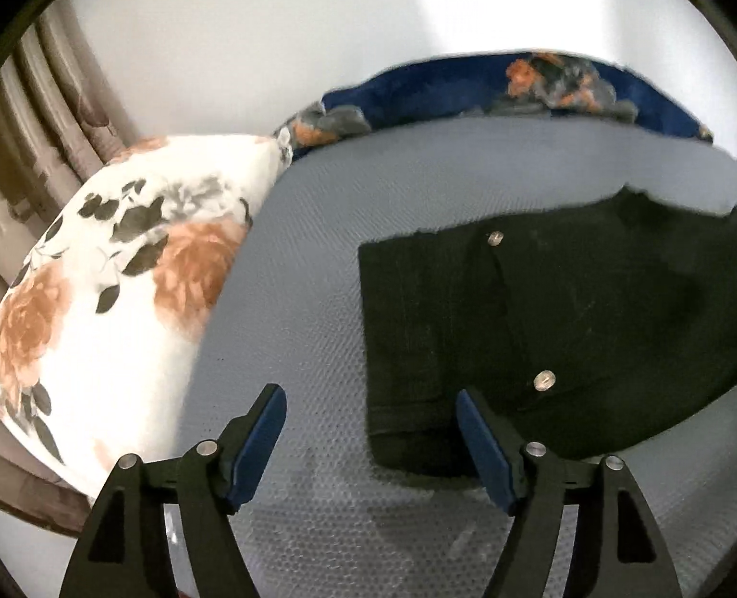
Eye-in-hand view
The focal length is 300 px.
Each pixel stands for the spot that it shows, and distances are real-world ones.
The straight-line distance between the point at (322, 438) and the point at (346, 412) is 2.5 centimetres.
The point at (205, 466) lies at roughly 6.3 centimetres from the camera.
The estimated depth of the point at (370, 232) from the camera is 29.8 centimetres.
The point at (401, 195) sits 32.3 centimetres from the camera.
